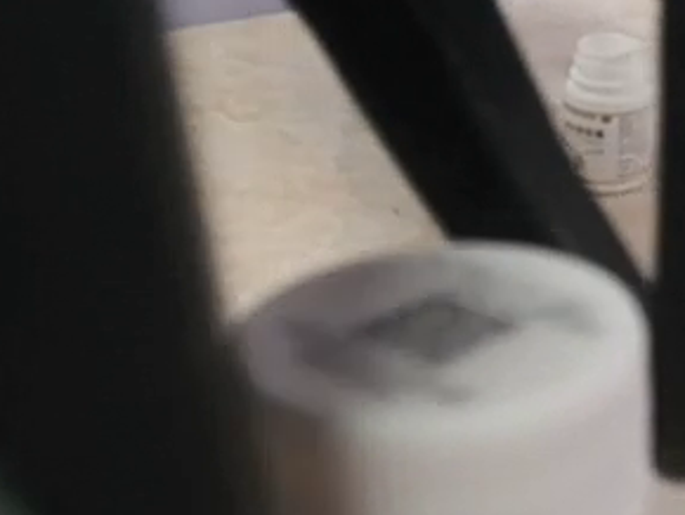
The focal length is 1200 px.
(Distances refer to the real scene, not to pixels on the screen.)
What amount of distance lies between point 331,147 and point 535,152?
41.1 centimetres

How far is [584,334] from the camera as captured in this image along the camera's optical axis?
0.068 metres

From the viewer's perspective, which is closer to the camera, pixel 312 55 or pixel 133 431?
pixel 133 431

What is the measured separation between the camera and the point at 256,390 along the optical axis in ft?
0.217

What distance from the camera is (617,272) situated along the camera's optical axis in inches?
4.21

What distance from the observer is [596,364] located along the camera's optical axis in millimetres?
65

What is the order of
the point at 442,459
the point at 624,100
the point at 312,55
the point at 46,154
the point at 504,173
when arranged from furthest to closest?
1. the point at 312,55
2. the point at 624,100
3. the point at 504,173
4. the point at 442,459
5. the point at 46,154

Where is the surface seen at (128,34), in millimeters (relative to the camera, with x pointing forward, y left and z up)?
(42, 8, 8)

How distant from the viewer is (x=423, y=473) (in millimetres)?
61

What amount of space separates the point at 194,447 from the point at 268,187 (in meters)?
0.438

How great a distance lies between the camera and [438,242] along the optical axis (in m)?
0.440

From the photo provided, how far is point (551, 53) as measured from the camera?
0.607m

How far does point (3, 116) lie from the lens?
0.039m

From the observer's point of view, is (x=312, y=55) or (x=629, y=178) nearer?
(x=629, y=178)

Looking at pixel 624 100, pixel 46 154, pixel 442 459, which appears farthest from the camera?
pixel 624 100

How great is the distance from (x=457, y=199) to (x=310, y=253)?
32.7cm

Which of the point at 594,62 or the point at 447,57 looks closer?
the point at 447,57

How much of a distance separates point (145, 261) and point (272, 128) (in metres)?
0.497

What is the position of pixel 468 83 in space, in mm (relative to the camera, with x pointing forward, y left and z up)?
(108, -11, 16)

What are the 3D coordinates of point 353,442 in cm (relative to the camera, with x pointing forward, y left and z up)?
(6.1, -0.1, -0.9)

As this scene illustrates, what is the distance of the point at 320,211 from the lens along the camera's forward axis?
18.32 inches

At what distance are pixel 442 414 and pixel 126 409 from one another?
2.1 cm
